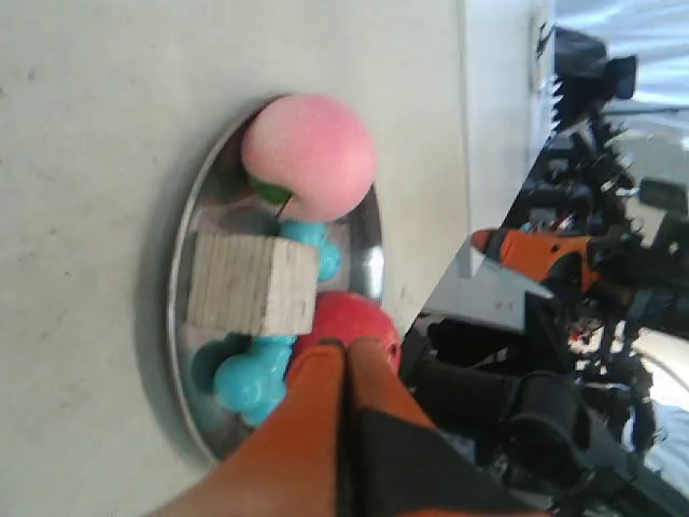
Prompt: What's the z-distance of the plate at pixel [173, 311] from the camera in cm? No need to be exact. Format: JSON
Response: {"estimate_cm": 25}

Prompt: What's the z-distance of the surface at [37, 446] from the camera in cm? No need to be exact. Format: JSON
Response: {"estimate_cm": 21}

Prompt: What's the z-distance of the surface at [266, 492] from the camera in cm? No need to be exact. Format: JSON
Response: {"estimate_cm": 6}

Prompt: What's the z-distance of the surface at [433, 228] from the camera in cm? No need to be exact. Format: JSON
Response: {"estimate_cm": 69}

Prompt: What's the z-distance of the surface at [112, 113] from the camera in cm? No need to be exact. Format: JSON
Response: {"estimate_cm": 23}

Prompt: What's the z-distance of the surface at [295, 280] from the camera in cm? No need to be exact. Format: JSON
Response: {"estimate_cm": 28}

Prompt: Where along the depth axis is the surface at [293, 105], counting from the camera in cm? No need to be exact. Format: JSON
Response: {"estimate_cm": 29}

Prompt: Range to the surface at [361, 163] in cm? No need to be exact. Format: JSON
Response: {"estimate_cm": 30}

